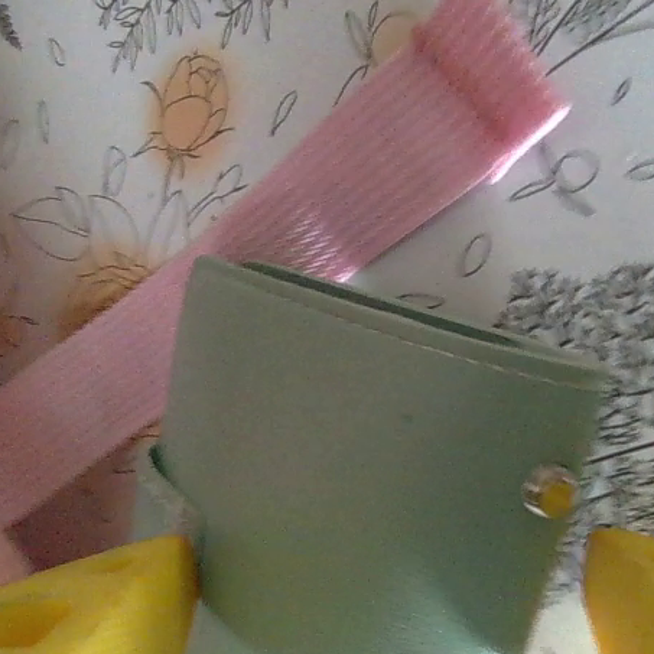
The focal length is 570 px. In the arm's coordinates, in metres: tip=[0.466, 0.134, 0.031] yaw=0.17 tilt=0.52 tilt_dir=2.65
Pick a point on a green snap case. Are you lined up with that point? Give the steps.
Green snap case: pixel (378, 433)
Where the gripper would land: (389, 560)
Offset right in the picture ~ 0.008 m
Offset up in the picture ~ 0.027 m
Picture right, in the arm's axes = (cos(yaw), sin(yaw)) = (cos(0.17), sin(0.17)) = (0.986, 0.169)
Picture up, in the arm's axes = (-sin(yaw), cos(yaw)) = (-0.169, 0.986)
Move = offset right * picture right + offset up * picture up = 0.008 * (0.986, 0.169) + 0.027 * (-0.169, 0.986) = (0.003, 0.028) m
New position = tip + move = (0.466, 0.134) + (0.003, 0.028) = (0.469, 0.162) m
Distance to move = sqrt(0.003**2 + 0.028**2) = 0.028 m
Lined up (within 0.02 m)? 0.028 >= 0.02, so no
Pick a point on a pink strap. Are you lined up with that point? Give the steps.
Pink strap: pixel (334, 217)
Where the gripper would land: (389, 560)
Offset right in the picture ~ -0.014 m
Offset up in the picture ~ 0.057 m
Picture right, in the arm's axes = (cos(yaw), sin(yaw)) = (cos(0.17), sin(0.17)) = (0.986, 0.169)
Picture up, in the arm's axes = (-sin(yaw), cos(yaw)) = (-0.169, 0.986)
Move = offset right * picture right + offset up * picture up = -0.014 * (0.986, 0.169) + 0.057 * (-0.169, 0.986) = (-0.023, 0.054) m
New position = tip + move = (0.466, 0.134) + (-0.023, 0.054) = (0.443, 0.188) m
Distance to move = sqrt((-0.023)**2 + 0.054**2) = 0.059 m
Lined up (within 0.02 m)? 0.059 >= 0.02, so no
